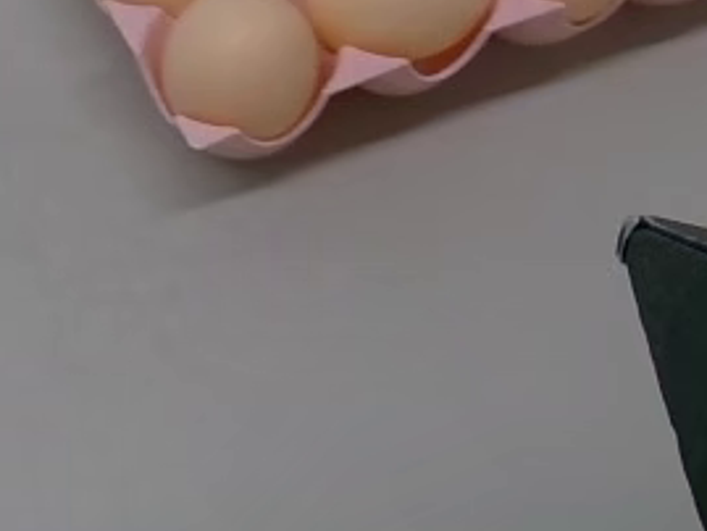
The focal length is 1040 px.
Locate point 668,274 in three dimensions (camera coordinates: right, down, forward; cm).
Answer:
(2.9, 0.1, 10.1)

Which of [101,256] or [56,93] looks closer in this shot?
[101,256]

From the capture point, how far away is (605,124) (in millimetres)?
286

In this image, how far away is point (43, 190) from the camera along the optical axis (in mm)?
253

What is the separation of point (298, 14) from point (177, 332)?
0.276ft

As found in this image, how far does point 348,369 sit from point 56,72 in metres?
0.12

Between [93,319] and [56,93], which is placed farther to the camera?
[56,93]

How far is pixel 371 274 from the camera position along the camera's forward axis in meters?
0.25

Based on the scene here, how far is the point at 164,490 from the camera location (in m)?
0.21

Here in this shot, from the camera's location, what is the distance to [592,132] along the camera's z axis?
0.28 metres

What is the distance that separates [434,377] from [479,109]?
0.09 m

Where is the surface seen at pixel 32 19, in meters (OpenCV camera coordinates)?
(-0.093, -0.072, 0.289)

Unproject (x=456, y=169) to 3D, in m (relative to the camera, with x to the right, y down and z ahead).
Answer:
(0.025, -0.025, 0.272)

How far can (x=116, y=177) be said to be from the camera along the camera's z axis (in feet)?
0.85

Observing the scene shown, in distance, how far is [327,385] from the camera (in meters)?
0.23

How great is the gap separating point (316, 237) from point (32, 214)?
2.76 inches

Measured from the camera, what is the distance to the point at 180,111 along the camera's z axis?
9.69 inches

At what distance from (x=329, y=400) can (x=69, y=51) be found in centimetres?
12.9

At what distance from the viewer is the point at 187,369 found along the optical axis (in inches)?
9.00

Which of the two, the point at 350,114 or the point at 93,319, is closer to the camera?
the point at 93,319

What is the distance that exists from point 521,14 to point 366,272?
0.08m
